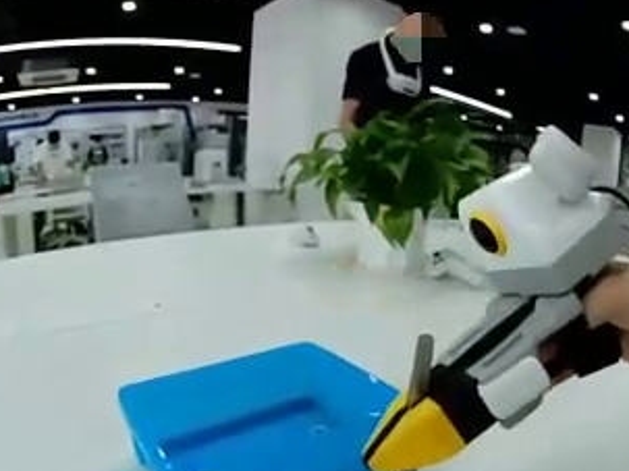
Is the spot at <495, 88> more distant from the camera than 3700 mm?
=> Yep.
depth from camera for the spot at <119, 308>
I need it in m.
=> 0.57 m.
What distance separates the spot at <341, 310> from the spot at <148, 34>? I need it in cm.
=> 458 cm.
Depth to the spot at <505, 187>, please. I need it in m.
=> 0.21 m.
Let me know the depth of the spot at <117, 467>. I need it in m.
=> 0.25 m.
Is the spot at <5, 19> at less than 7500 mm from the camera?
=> Yep.
